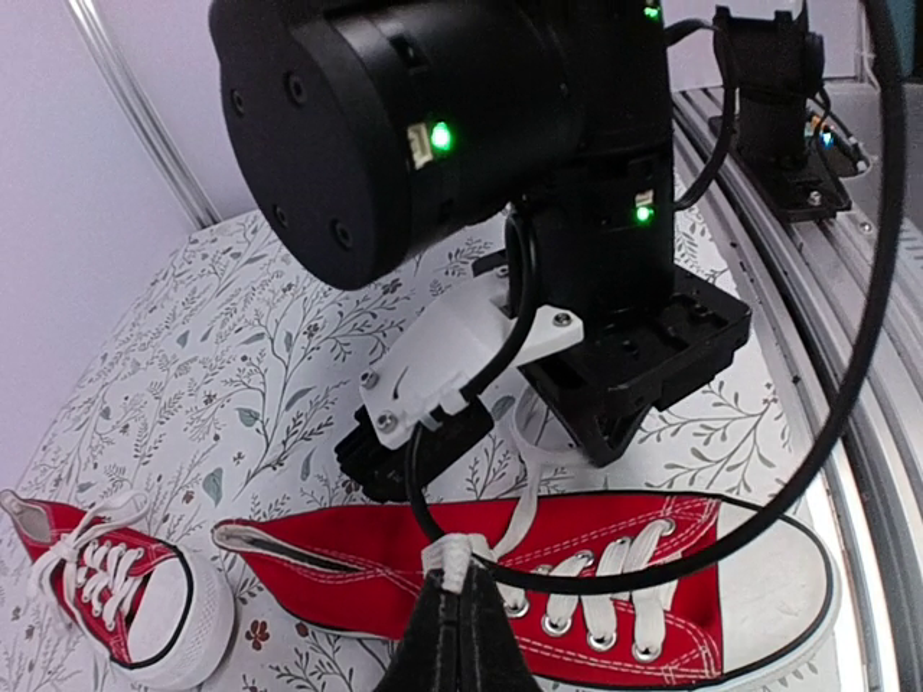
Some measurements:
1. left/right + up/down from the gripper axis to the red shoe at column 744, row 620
right: 93 millimeters, then down: 48 millimeters
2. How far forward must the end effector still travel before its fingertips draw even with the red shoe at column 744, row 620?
10 millimeters
